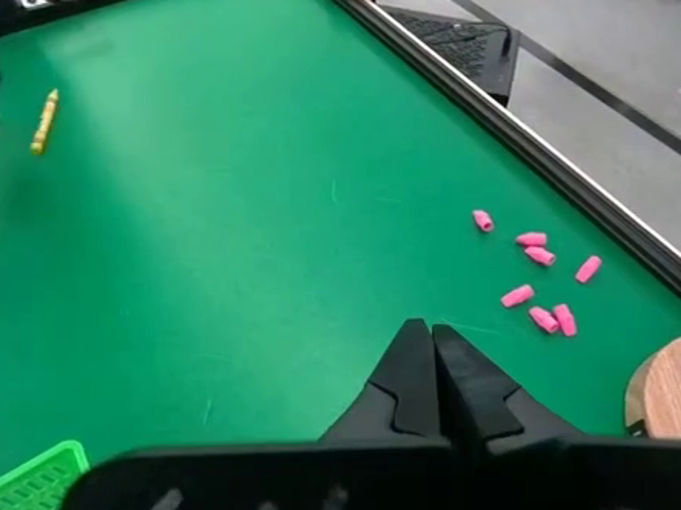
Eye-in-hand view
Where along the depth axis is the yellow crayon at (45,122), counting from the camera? 0.611 metres
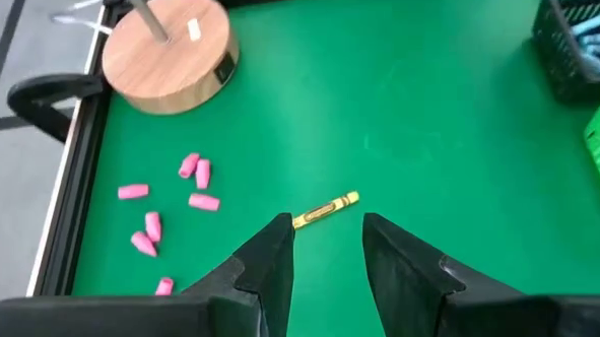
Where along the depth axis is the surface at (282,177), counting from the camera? 0.302 metres
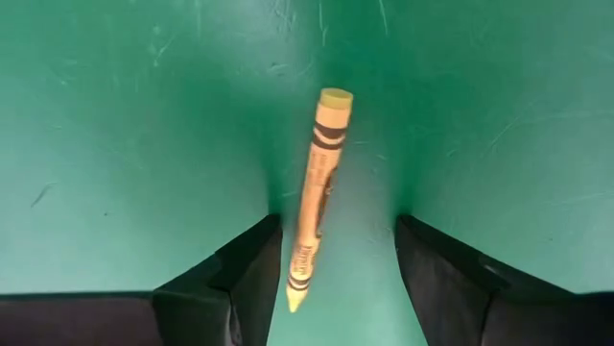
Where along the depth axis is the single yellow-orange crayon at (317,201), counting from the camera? 0.102 metres
